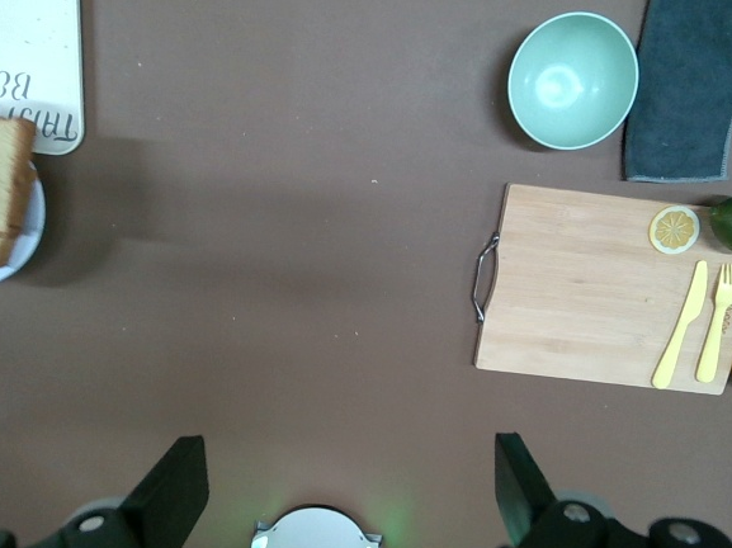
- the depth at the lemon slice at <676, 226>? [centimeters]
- 57.6 centimeters
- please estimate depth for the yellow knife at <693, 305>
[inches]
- 23.7 inches
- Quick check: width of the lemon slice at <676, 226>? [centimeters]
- 5.8 centimeters
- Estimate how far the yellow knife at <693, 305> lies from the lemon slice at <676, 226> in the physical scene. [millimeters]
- 105 millimeters
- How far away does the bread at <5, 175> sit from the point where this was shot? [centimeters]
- 47.5 centimeters
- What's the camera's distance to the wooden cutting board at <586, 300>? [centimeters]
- 60.3 centimeters
